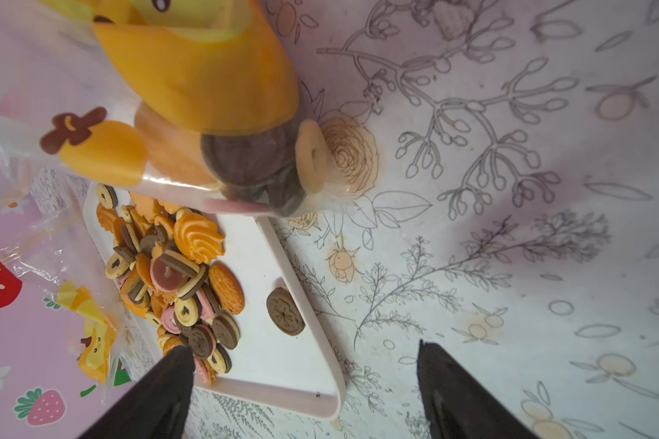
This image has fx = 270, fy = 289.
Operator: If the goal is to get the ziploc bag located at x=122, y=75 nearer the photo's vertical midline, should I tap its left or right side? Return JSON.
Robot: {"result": "left"}
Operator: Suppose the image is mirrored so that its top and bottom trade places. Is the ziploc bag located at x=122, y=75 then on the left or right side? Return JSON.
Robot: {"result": "left"}
